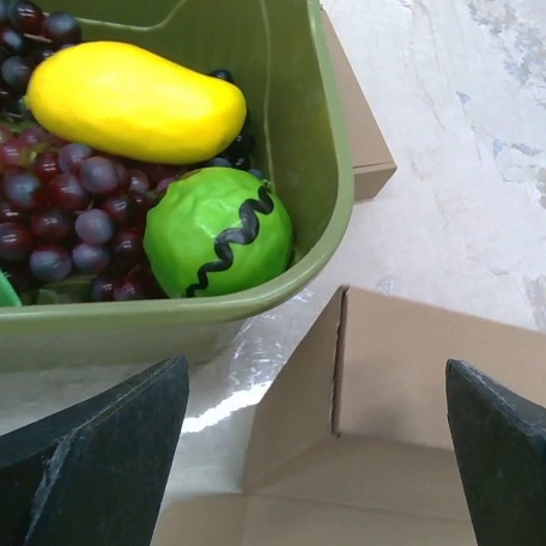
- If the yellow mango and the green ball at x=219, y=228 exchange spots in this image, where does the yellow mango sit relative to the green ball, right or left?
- right
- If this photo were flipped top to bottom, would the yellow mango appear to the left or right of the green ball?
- left
